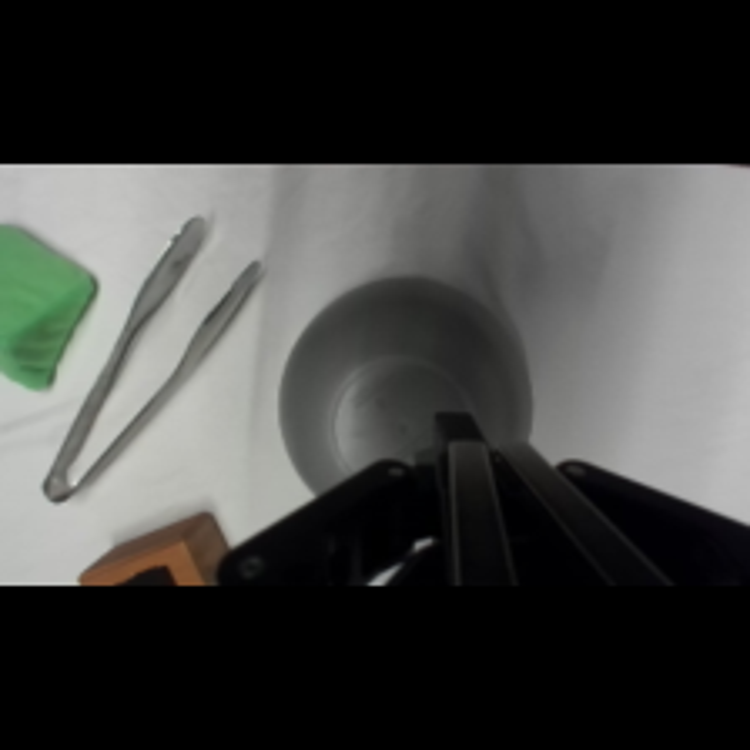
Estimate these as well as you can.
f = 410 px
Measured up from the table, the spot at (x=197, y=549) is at 3 centimetres.
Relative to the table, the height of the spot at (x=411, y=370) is 5 centimetres.
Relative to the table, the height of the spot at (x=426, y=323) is 5 centimetres.
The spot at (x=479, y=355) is 5 centimetres above the table.
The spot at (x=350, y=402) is 5 centimetres above the table.
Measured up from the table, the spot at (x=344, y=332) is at 4 centimetres.
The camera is 28 centimetres above the table.
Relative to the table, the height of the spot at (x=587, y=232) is 0 centimetres.
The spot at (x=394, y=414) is 6 centimetres above the table.
